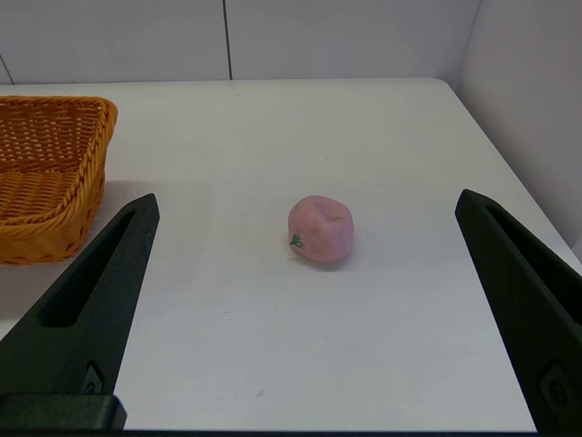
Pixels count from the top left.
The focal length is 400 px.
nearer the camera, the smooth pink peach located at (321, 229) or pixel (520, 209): smooth pink peach located at (321, 229)
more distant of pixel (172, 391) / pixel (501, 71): pixel (501, 71)
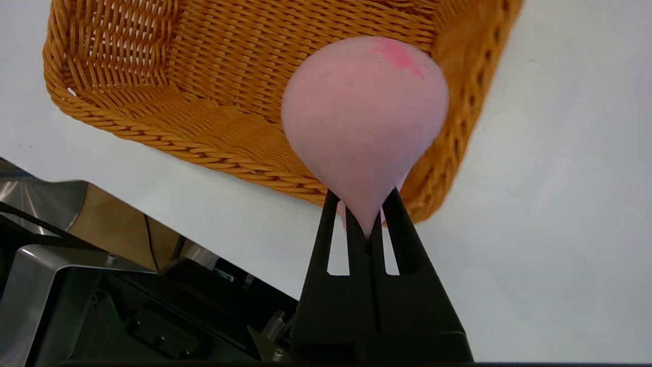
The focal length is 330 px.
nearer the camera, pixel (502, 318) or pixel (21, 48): pixel (502, 318)
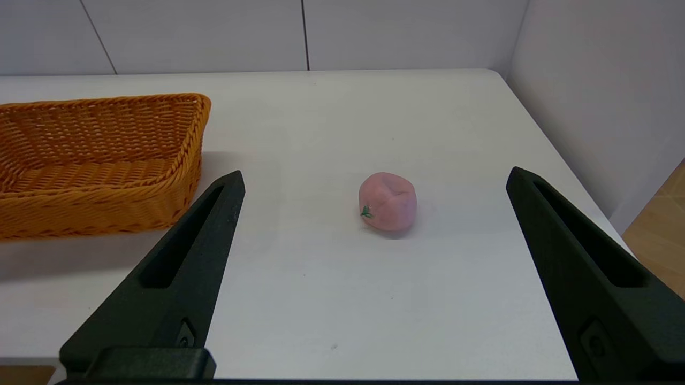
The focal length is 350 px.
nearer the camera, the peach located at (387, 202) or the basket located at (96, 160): peach
